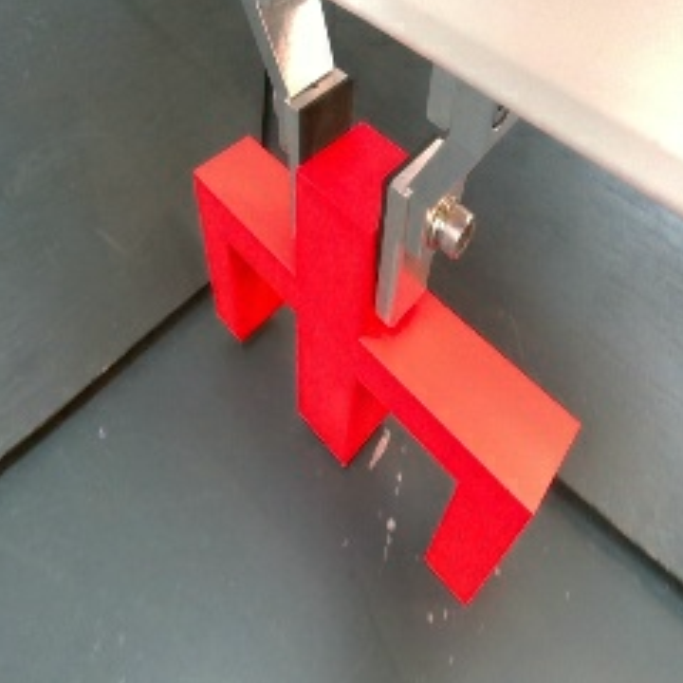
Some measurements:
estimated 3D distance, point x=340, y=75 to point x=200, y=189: 0.079m
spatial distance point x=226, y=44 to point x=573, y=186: 0.198m
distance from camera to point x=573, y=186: 0.193m
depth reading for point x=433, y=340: 0.150m
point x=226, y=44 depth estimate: 0.260m
